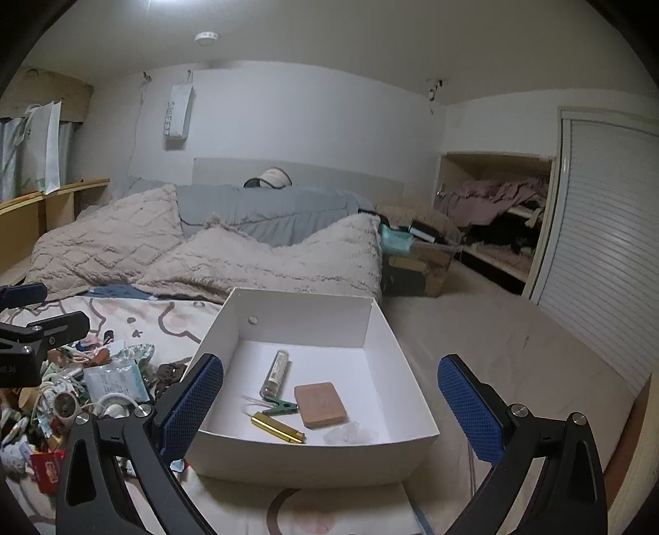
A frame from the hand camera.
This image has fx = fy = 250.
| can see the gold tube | 1 |
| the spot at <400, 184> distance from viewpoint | 135 cm |
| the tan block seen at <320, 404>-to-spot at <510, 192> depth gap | 57 cm |
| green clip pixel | <282, 408> |
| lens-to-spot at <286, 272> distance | 59 cm |
